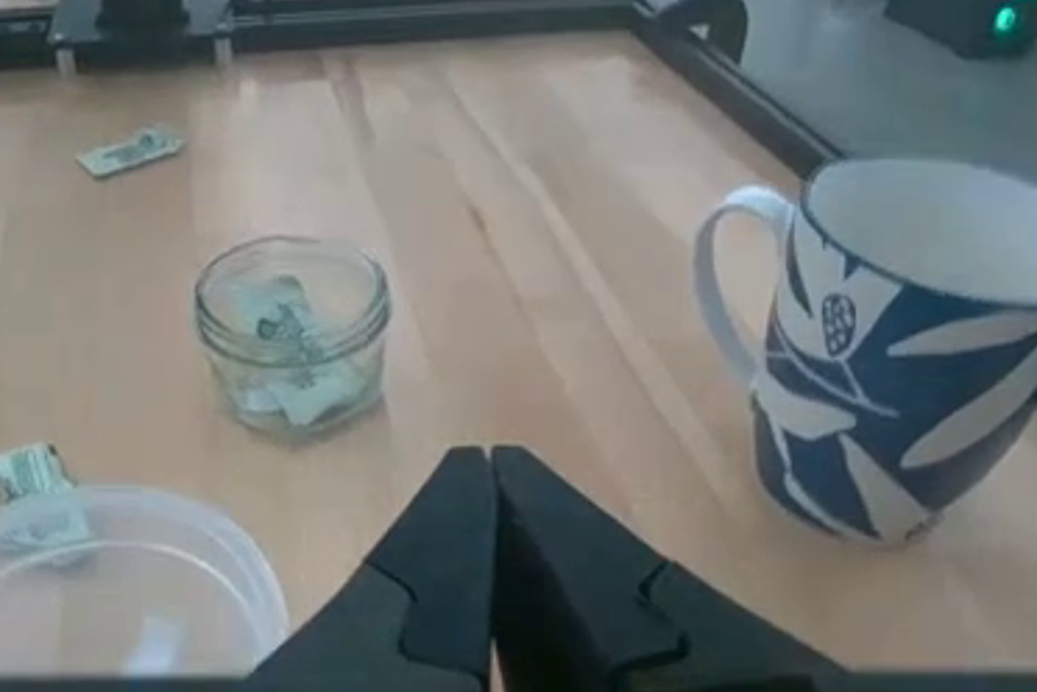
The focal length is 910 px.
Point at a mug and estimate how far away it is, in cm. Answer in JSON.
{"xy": [865, 352], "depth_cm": 25.6}
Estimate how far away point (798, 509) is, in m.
0.307
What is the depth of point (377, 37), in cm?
68.3
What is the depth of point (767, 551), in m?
0.305
